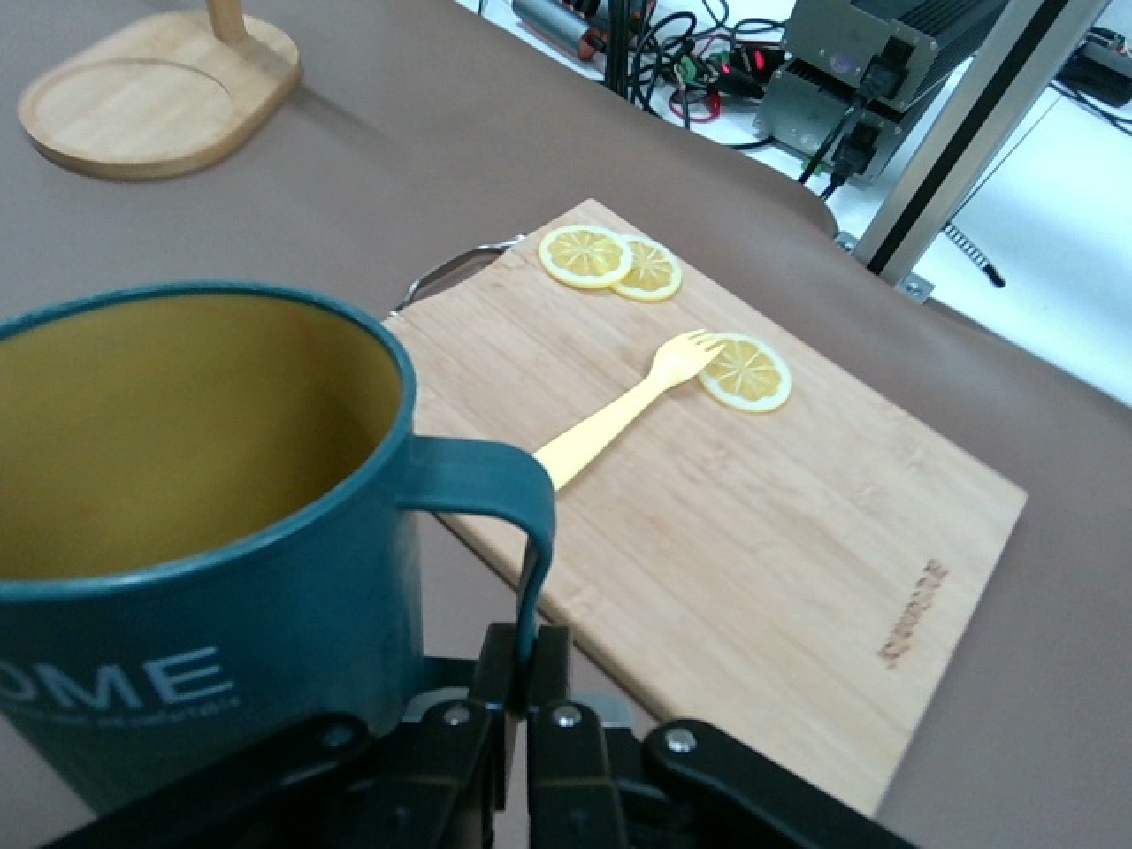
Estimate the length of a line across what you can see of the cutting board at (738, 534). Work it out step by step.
True size ≈ 32.8 cm
Edges: (405, 309), (941, 672)
Size in the image = √((941 - 405)² + (672 - 309)²) = 647 px
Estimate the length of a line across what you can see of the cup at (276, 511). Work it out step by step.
True size ≈ 7.7 cm
Edges: (276, 287), (276, 729)
Size in the image = 729 - 287 = 442 px
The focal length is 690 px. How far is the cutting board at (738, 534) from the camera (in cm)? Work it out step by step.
Depth = focal length · true size / size in the image = 690 · 32.8 / 647 = 35.0 cm
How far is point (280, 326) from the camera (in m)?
0.131
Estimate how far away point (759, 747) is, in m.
0.281
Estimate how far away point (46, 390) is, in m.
0.119
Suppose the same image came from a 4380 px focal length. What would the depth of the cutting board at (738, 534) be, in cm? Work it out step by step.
Depth = focal length · true size / size in the image = 4380 · 32.8 / 647 = 222.0 cm
